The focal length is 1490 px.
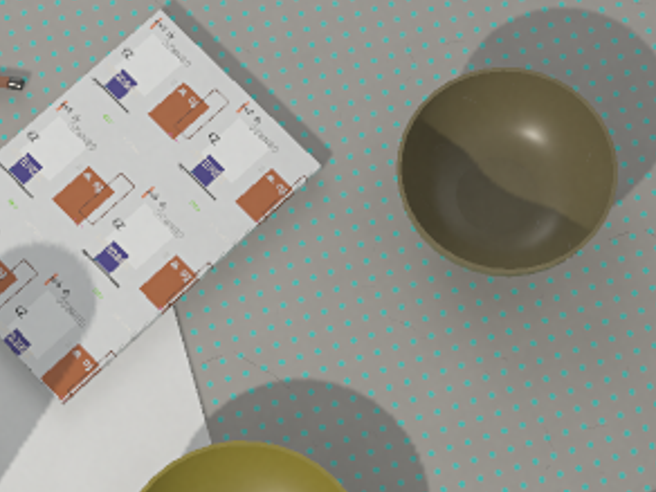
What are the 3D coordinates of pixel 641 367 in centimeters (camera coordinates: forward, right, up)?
(99.9, 20.7, -8.1)

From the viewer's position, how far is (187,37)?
1057 millimetres

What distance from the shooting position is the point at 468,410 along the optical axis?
0.989 metres

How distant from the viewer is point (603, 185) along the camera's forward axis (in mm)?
997

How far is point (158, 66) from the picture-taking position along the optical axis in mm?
1050

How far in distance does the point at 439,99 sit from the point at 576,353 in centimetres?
19.2

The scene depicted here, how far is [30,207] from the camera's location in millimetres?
1017

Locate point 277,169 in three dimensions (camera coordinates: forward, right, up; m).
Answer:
(1.027, -0.035, 0.052)

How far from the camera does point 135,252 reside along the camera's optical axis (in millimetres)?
1008

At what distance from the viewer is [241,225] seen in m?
1.014

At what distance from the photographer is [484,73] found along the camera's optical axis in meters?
1.003
